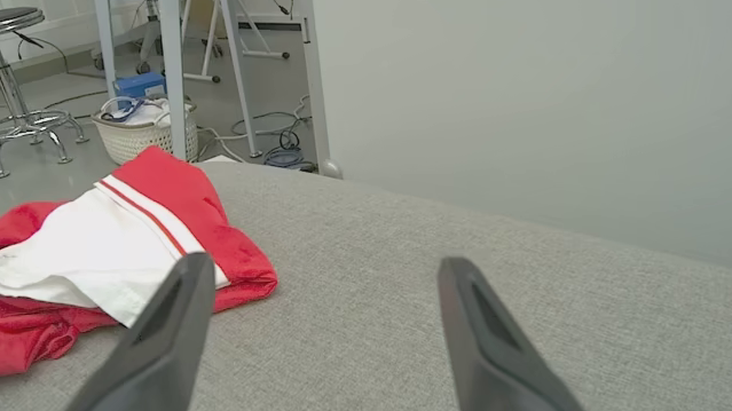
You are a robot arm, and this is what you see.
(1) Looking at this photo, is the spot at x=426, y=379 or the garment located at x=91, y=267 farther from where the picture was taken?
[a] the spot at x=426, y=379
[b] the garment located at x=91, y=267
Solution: b
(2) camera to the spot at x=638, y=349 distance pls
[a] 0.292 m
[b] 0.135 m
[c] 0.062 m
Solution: a
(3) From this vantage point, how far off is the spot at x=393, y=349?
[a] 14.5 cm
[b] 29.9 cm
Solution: b
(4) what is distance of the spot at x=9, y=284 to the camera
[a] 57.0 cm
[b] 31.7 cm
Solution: b
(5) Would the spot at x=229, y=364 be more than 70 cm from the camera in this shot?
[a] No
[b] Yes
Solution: a
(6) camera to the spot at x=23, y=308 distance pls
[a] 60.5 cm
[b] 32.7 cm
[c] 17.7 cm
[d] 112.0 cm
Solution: b
